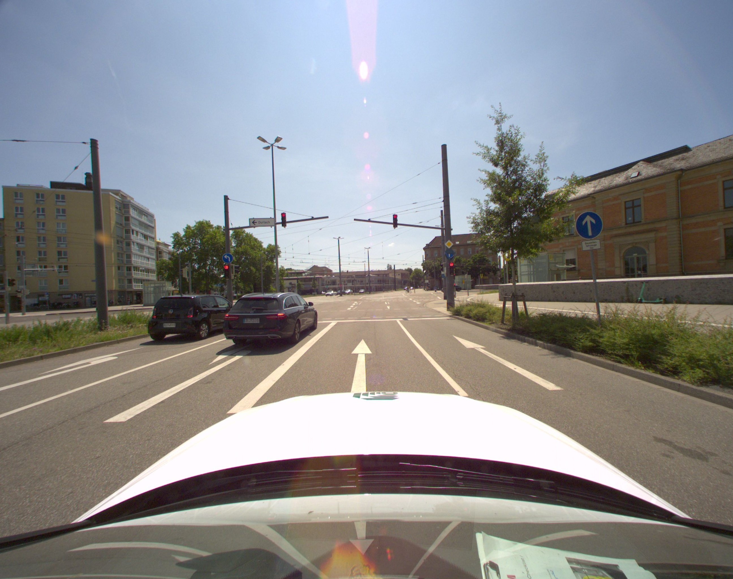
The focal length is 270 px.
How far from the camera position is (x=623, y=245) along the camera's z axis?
28608 mm

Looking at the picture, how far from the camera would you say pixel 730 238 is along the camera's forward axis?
26.3 metres

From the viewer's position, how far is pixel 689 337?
14.6 feet

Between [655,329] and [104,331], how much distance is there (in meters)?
15.8

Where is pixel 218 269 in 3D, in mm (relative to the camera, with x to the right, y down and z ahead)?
(-37802, -4525, 67524)

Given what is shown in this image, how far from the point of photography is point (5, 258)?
50.5m

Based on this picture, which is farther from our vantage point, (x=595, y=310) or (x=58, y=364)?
(x=595, y=310)

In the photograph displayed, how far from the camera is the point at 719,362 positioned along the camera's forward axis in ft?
12.5

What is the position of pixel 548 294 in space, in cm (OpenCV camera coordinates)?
(1254, 48, 1945)

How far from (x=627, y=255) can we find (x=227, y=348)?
43512 mm

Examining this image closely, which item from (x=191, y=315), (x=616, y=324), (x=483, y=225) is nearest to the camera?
(x=616, y=324)

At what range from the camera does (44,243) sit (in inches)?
2054

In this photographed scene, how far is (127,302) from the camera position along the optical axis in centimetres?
5664

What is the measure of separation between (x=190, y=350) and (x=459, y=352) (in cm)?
695

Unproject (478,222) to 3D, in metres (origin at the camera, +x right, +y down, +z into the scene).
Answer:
(4.06, -2.46, 10.40)

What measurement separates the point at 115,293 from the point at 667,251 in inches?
3393

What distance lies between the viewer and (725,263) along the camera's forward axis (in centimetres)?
2337

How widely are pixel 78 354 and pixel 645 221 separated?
40.8 metres

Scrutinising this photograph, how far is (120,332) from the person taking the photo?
9.28 metres

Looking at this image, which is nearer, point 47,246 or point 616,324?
point 616,324

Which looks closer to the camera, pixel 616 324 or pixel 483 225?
pixel 616 324

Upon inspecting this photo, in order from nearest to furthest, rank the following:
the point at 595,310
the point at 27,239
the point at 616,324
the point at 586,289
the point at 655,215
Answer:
1. the point at 616,324
2. the point at 595,310
3. the point at 586,289
4. the point at 655,215
5. the point at 27,239

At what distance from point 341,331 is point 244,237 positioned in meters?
78.4
